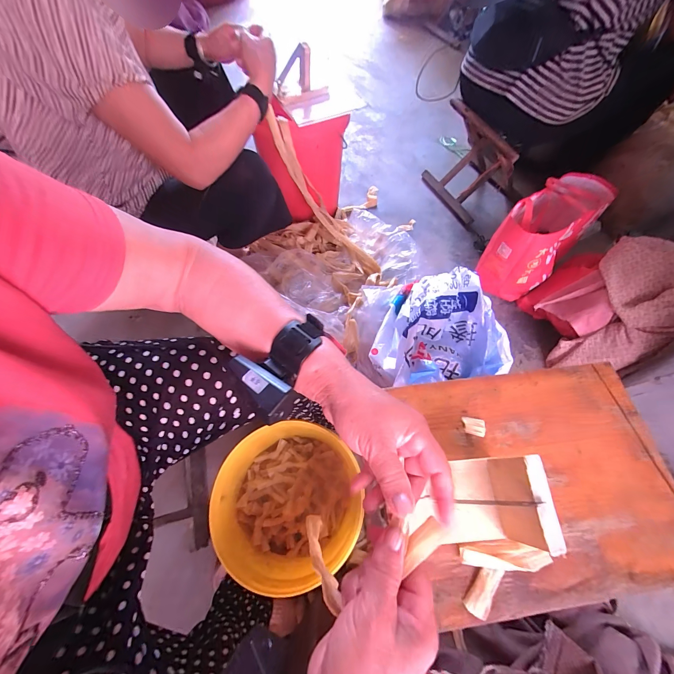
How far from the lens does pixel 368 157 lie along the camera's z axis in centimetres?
119.3

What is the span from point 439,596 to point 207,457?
0.570 metres

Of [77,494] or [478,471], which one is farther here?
[478,471]

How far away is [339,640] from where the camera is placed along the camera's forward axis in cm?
18.1

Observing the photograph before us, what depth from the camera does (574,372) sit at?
0.381m

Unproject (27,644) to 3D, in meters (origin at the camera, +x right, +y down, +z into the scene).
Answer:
(-0.222, 0.220, 0.205)

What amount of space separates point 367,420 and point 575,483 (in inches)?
11.34

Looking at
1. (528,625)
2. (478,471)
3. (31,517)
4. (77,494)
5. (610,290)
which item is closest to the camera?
(31,517)

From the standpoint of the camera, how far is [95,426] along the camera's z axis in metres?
0.224

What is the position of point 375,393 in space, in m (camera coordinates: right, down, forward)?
(0.032, 0.047, 0.238)

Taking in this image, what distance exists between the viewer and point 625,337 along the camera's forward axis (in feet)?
2.111

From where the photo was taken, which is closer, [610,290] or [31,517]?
[31,517]

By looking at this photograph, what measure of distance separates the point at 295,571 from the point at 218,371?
0.404m

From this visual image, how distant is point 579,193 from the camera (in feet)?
2.487

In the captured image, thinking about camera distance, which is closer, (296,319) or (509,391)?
(296,319)

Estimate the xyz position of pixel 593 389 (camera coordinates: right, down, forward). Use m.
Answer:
(0.334, 0.068, 0.372)

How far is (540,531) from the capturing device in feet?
0.815

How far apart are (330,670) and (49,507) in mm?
207

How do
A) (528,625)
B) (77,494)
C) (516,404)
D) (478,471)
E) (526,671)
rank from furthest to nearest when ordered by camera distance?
(528,625)
(526,671)
(516,404)
(478,471)
(77,494)

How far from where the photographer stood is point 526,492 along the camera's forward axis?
26.3 centimetres

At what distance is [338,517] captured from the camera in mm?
603

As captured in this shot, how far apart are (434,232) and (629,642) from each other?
1.049 meters

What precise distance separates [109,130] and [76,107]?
0.072 meters
